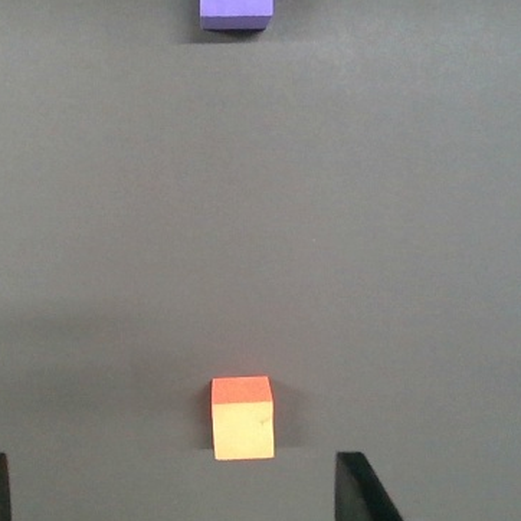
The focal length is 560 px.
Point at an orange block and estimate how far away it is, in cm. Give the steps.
Pixel: (241, 399)
Opposite edges: (241, 378), (244, 458)
Size in pixels = sqrt((244 - 241)^2 + (458 - 378)^2) = 80 px
Real size ≈ 8.2 cm
Depth = focal length * real size / size in pixels = 560 * 8.2 / 80 = 57.4 cm
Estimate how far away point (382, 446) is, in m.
0.619
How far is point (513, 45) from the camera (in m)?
0.519
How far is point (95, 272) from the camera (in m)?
0.582
